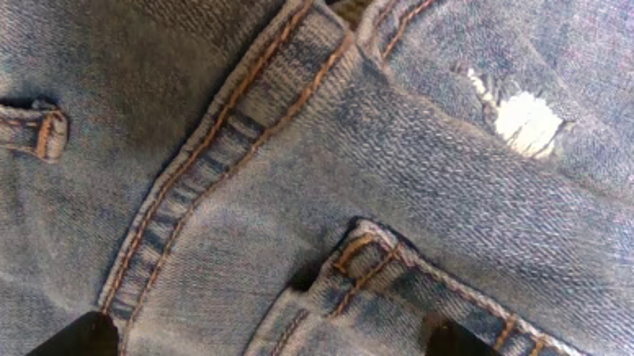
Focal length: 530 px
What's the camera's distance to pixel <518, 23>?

The depth is 0.168 meters.

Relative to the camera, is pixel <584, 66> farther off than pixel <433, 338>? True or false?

true

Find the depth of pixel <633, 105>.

The depth is 0.177 meters.

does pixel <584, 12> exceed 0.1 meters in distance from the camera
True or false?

true

